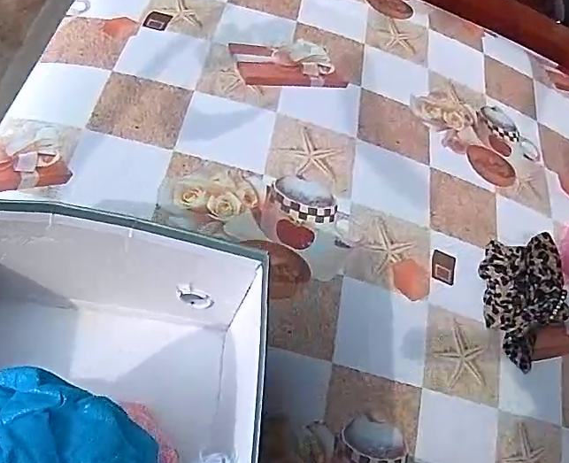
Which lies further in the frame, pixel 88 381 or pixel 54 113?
pixel 54 113

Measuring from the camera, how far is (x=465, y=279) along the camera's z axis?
39.0 cm

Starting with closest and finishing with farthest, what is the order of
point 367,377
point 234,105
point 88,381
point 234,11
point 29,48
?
point 88,381 → point 367,377 → point 234,105 → point 234,11 → point 29,48

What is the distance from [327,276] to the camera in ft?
1.17

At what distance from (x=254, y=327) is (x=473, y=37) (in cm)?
46.2

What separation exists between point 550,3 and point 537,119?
92.6cm

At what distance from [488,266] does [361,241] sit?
90 mm

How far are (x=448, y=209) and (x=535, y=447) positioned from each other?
0.19 m

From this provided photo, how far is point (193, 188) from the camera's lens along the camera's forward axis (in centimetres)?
36.4

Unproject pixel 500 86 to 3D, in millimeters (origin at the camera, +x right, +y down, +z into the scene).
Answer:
(225, -161, 527)

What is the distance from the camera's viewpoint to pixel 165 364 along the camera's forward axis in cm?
29.4

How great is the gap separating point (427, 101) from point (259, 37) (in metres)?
0.16

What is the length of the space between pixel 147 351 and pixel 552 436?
0.29 metres

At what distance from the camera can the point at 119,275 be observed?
0.885 ft

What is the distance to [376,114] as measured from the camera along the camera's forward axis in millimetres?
449

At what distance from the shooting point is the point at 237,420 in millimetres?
235

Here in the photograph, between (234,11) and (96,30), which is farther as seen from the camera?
(234,11)

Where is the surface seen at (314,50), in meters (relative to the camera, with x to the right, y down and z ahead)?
(0.030, -0.163, 0.469)

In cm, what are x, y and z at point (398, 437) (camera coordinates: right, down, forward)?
(7.3, 12.4, 31.4)

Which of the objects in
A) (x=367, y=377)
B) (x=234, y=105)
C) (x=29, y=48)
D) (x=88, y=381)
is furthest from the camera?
(x=29, y=48)

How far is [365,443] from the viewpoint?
306mm

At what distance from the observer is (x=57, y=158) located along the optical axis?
347 mm

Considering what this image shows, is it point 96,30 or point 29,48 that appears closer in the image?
point 96,30
